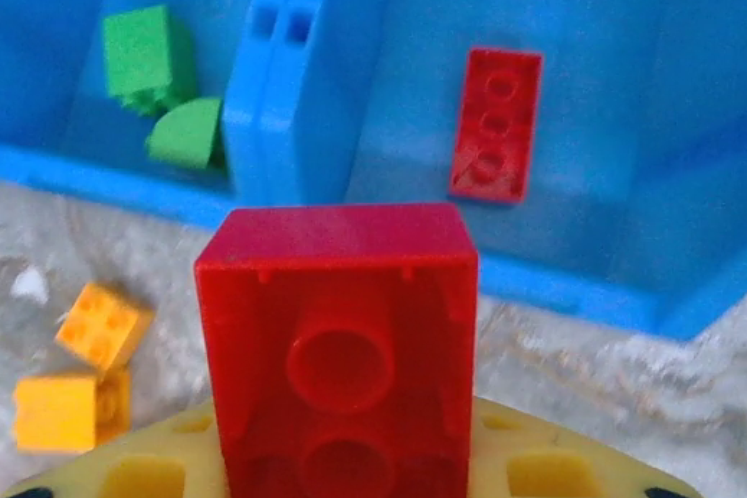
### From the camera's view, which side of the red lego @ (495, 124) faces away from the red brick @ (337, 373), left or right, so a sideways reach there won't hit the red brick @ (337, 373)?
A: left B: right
B: right

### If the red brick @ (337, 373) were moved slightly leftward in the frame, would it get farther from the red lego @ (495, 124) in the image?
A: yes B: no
A: yes

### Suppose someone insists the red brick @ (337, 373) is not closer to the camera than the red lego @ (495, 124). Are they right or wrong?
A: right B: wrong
B: wrong

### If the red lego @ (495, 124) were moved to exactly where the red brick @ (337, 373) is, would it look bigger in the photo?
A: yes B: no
A: yes

